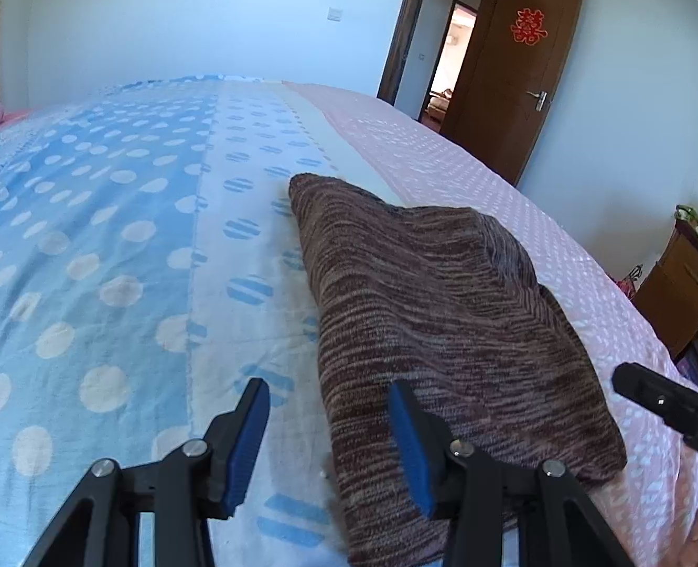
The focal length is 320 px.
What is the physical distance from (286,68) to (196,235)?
1978 millimetres

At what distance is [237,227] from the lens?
24.4cm

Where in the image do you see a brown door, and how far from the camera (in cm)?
[519, 69], 166.8 cm

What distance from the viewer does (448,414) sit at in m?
0.126

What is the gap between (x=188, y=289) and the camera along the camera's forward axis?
18.5cm

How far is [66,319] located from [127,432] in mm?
95

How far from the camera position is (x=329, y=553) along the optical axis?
9.6cm

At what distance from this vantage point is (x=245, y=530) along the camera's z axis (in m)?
0.096

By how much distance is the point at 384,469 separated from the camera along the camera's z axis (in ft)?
0.343

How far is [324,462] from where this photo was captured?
0.419ft

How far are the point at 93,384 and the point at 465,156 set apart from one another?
0.750m

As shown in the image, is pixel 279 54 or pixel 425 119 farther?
pixel 425 119

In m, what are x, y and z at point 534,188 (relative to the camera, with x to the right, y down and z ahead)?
(1.299, -0.676, 1.913)

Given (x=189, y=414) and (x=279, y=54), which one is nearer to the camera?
(x=189, y=414)

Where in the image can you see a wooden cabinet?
(693, 284)

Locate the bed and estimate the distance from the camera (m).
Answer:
(74, 263), 0.176 m

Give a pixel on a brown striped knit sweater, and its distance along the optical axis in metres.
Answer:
(441, 326), 0.167 metres

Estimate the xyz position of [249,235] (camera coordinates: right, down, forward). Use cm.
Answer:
(-7.6, -3.8, 23.9)

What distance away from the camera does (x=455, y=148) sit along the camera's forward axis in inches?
27.09

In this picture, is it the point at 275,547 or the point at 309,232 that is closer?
the point at 275,547

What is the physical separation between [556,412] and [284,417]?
159 millimetres
